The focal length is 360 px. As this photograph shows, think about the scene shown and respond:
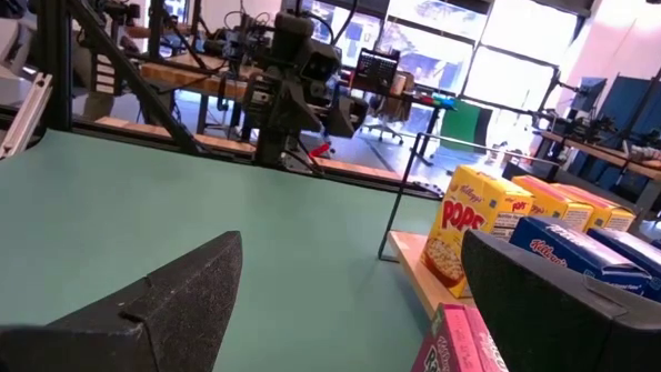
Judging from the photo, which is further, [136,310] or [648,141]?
[648,141]

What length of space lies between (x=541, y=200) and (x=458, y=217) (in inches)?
3.28

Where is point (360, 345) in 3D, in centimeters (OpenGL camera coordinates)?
(3.1, -16.7, -37.3)

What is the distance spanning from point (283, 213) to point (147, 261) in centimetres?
24.7

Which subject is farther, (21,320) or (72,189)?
(72,189)

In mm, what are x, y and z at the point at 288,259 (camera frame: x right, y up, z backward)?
(-58, -101, -493)

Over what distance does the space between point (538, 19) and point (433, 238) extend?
472.5 centimetres

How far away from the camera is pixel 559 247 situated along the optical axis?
0.252 m

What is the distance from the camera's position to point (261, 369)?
317 mm

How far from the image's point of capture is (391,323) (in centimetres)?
41.4

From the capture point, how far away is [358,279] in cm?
48.6

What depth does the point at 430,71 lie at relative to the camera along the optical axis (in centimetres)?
428.7

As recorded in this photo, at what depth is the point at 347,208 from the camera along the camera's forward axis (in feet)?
2.299

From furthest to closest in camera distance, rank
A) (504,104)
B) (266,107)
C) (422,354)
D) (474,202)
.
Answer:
(504,104) > (266,107) > (474,202) > (422,354)

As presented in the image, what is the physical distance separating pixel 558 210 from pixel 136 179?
24.32 inches

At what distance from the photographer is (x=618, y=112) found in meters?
3.518

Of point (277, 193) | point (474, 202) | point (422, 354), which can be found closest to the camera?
point (422, 354)

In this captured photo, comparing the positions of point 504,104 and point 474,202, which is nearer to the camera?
point 474,202

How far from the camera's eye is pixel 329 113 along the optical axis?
537mm

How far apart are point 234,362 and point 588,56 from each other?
4.829 metres

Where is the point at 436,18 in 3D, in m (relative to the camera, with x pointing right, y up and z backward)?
(1.196, 1.898, -4.098)

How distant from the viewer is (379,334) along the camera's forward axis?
0.394 m

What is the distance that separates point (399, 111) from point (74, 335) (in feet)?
12.646
